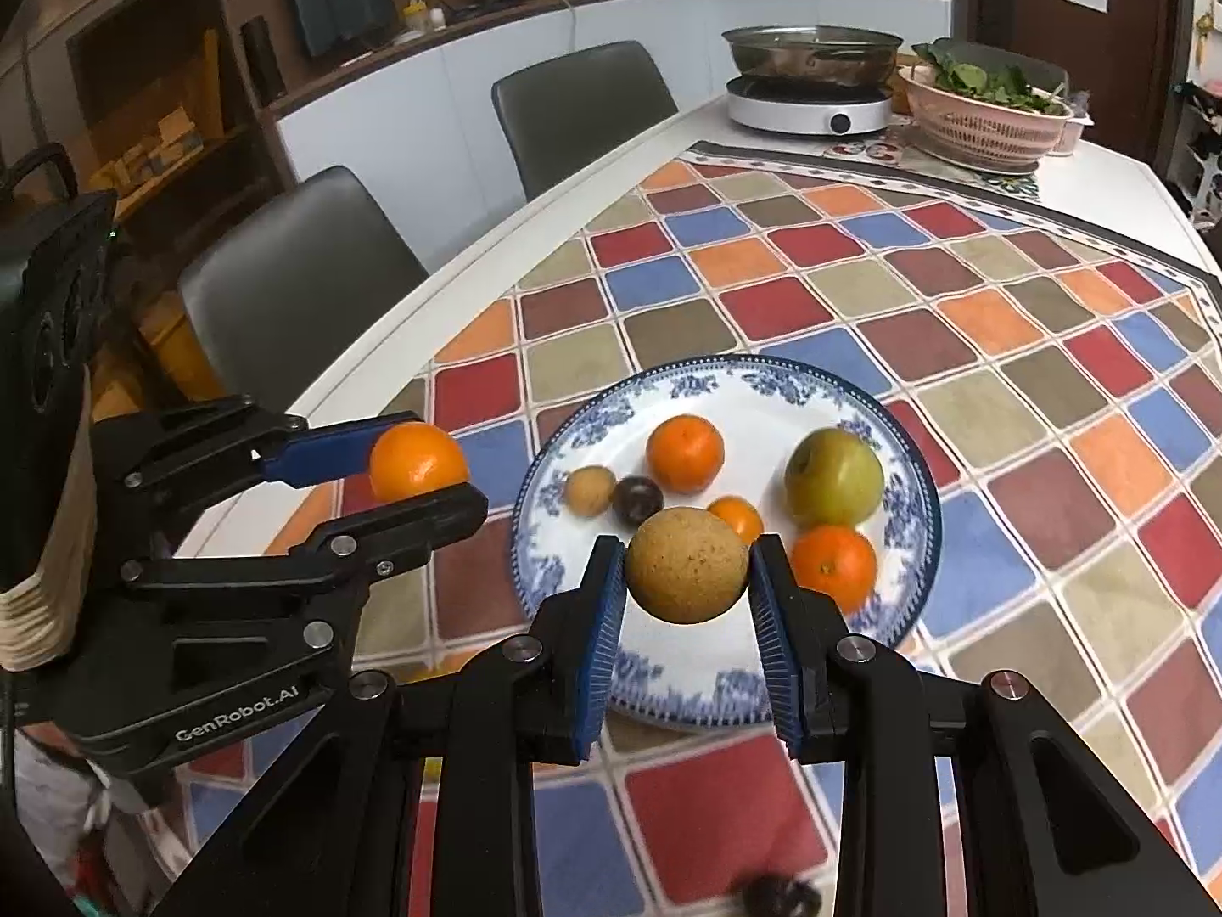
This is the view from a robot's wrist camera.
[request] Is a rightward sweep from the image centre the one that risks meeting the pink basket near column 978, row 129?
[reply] yes
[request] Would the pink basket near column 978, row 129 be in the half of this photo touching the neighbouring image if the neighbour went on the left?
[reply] no
